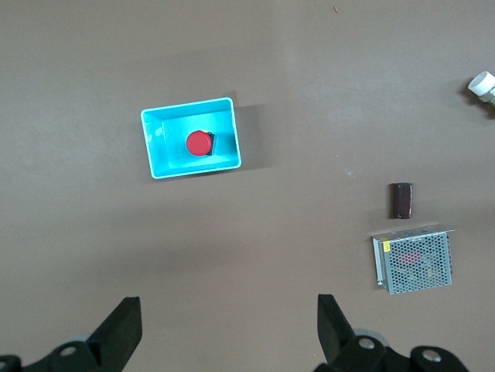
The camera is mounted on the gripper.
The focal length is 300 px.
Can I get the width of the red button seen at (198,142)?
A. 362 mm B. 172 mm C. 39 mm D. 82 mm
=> C. 39 mm
